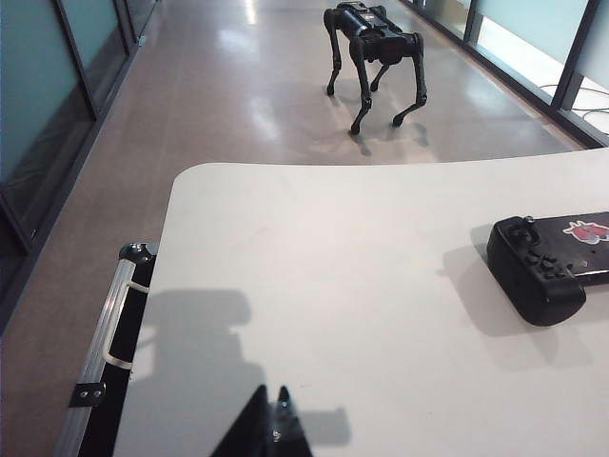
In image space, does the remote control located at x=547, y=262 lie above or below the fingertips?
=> above
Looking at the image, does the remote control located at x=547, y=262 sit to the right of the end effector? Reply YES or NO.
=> YES
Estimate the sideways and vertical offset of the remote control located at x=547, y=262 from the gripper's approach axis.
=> right 20.5 cm, down 12.2 cm
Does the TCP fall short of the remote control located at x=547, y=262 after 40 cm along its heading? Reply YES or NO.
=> NO
